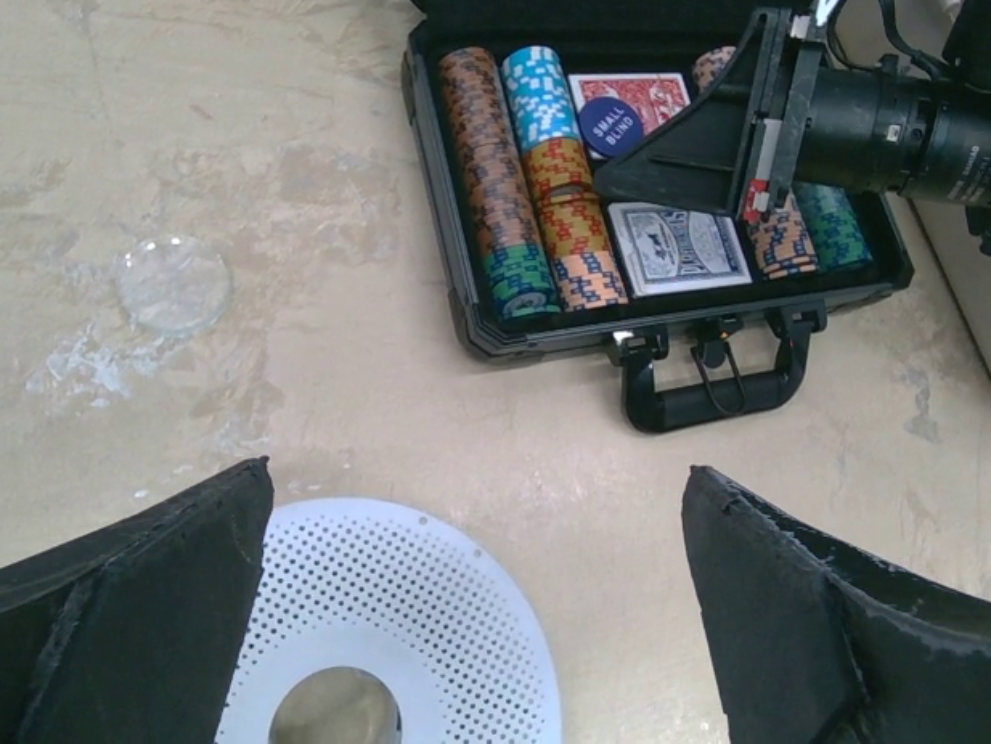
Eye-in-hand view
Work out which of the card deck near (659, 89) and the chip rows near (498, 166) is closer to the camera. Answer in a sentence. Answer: Comparing the card deck near (659, 89) and the chip rows near (498, 166), the smaller distance from the camera belongs to the chip rows.
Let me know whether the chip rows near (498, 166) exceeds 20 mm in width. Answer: Yes.
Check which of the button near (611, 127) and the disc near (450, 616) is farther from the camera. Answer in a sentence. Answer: Of the button near (611, 127) and the disc near (450, 616), the camera is farther from the button.
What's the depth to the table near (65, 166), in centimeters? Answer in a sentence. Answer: Looking through the camera, the table near (65, 166) is about 38.5 cm away.
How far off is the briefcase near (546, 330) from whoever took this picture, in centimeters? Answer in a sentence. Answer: In camera coordinates, the briefcase near (546, 330) has a depth of 38.9 cm.
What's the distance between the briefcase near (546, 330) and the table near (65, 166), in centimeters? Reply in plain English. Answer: Straight-line distance, the briefcase near (546, 330) to the table near (65, 166): 28.7 cm.
